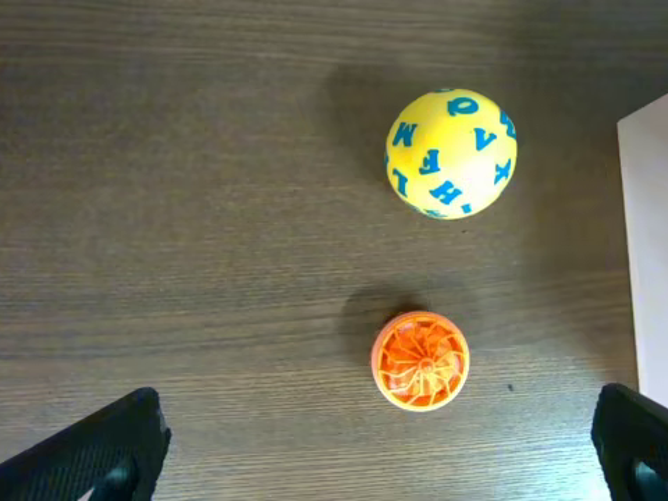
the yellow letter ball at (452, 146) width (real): 6 cm
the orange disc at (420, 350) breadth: 5 cm
